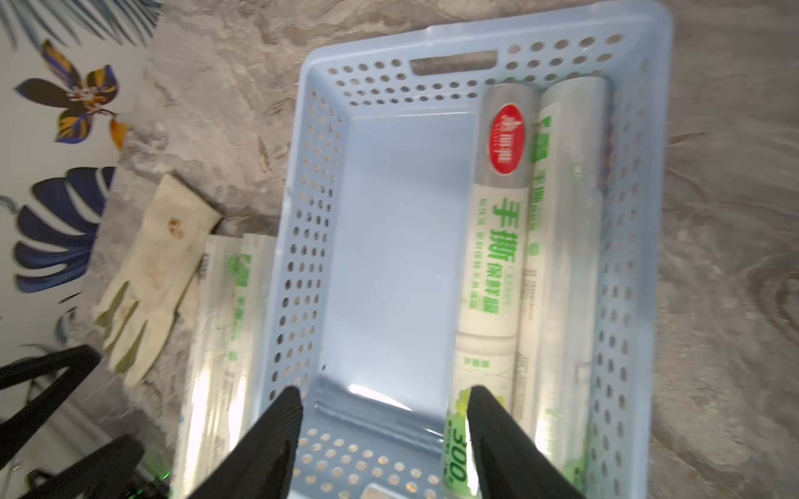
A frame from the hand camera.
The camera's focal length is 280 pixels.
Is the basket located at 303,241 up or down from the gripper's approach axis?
down
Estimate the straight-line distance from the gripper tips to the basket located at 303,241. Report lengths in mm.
approximately 192mm
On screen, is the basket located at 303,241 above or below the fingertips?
above
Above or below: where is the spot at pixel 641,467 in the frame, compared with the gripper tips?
below
